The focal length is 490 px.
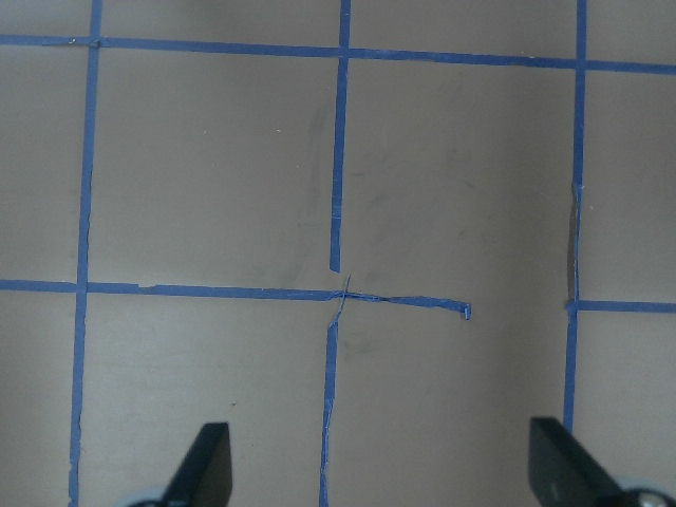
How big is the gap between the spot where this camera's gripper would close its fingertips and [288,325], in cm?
32.6

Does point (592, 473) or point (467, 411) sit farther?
point (467, 411)

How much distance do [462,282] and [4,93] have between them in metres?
0.483

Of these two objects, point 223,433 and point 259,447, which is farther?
point 259,447

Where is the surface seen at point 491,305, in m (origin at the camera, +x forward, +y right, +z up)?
(0.485, 0.151, -0.050)

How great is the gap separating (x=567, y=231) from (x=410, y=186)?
16.3 cm

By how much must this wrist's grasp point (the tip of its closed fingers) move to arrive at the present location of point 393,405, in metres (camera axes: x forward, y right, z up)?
(0.323, 0.041, -0.090)

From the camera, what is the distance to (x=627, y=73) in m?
0.488

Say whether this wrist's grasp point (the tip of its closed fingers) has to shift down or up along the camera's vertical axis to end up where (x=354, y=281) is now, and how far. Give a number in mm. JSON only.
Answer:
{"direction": "up", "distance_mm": 32}

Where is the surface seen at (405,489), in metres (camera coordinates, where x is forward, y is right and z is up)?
(0.484, 0.065, -0.231)

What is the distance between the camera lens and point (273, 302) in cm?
48.0

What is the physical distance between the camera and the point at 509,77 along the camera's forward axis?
0.485 m

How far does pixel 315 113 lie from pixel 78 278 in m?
0.281

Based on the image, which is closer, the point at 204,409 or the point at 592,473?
the point at 592,473

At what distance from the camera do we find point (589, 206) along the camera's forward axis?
0.487 meters

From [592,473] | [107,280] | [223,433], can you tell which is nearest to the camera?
[592,473]

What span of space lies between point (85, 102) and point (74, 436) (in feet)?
1.067

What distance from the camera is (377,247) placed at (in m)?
0.482

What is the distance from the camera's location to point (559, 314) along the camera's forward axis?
48.7 cm

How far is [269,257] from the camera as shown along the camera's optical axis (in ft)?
1.575

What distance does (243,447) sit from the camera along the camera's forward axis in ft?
1.575

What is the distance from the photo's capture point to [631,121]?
1.601ft

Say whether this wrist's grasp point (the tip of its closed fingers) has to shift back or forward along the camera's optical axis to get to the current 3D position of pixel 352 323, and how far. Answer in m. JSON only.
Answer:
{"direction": "forward", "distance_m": 0.322}

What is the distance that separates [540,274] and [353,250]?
187mm

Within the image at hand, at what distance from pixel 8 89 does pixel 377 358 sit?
17.53 inches

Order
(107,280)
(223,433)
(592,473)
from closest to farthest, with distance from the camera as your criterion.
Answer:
(592,473)
(223,433)
(107,280)

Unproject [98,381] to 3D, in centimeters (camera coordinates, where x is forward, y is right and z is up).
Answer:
(47.7, -23.4, -12.3)
